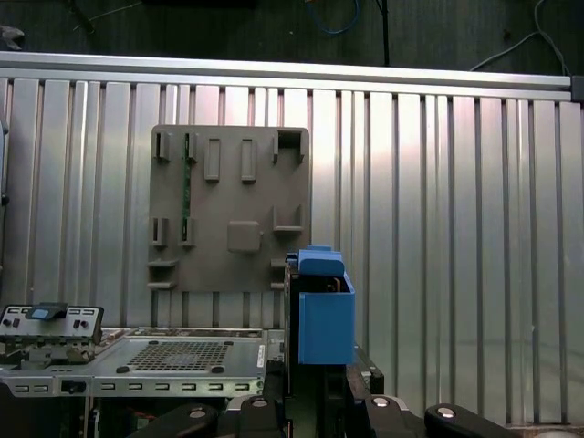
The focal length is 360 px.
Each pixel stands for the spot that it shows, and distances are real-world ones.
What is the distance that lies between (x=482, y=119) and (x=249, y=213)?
1.154ft

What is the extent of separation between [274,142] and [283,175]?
4.4 cm

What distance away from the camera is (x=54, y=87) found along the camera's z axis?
1.544 feet

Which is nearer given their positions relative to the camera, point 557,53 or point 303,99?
point 303,99

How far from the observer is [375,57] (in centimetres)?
135.5

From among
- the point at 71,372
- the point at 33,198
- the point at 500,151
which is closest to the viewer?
the point at 71,372

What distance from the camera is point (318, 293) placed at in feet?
0.402

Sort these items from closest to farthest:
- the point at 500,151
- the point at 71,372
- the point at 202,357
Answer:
the point at 71,372 < the point at 202,357 < the point at 500,151

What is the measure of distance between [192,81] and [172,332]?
1.071ft

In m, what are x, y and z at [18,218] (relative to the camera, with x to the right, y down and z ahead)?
(-0.353, -0.006, 0.460)

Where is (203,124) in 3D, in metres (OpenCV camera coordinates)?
(-0.119, -0.132, 0.481)

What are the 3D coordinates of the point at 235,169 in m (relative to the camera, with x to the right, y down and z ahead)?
(-0.074, -0.071, 0.470)

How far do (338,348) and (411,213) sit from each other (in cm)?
40.2

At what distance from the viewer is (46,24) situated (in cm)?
130.5

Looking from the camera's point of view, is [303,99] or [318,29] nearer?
[303,99]

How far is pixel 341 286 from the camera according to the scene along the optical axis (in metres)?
0.137

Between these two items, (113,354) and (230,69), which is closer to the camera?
(113,354)

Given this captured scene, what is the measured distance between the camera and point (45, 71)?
47.2 cm

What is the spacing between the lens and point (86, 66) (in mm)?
476

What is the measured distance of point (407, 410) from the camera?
110 millimetres

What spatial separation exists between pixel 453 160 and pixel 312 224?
218mm

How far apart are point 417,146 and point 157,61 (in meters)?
0.372

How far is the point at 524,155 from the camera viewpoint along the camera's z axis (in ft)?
1.658
